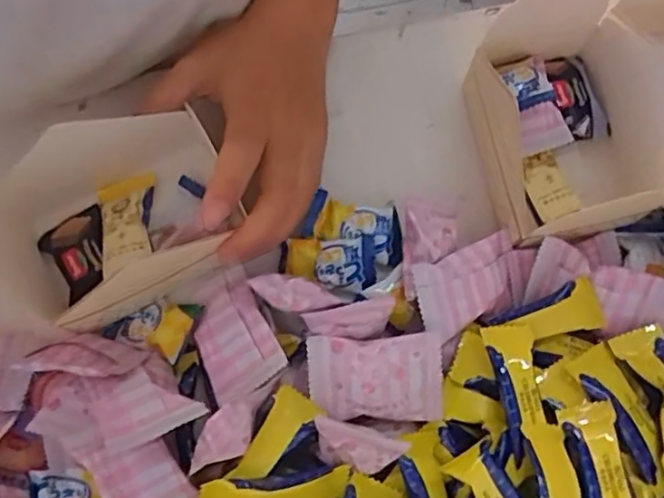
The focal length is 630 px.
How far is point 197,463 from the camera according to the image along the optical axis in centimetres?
28.3

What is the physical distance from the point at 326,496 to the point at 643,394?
159mm

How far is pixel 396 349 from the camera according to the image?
11.85 inches

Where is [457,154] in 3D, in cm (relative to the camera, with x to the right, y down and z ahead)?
(7.3, -5.5, 36.6)

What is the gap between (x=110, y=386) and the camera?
303mm

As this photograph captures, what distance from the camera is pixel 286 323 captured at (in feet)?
1.12

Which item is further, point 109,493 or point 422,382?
point 422,382

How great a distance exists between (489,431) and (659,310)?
0.342 ft

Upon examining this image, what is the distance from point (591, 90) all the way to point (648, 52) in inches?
1.90

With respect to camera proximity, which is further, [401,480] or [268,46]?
[268,46]

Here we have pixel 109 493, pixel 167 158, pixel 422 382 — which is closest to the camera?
pixel 109 493

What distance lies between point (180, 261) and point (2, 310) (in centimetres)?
11.6

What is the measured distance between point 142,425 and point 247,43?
193mm

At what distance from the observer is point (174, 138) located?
35.8cm

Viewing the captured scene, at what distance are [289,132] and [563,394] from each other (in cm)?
18.6

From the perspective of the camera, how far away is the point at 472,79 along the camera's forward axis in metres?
0.34

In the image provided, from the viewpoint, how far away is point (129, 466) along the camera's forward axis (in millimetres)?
287

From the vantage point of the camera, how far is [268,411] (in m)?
0.30

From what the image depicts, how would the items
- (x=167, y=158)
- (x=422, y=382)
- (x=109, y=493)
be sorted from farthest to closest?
(x=167, y=158), (x=422, y=382), (x=109, y=493)

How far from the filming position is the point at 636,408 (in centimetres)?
29.5

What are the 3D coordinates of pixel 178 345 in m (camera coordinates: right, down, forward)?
(-0.079, 0.050, 0.326)

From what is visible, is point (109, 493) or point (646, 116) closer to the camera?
point (109, 493)

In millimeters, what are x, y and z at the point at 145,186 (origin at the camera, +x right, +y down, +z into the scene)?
(-105, -35, 359)
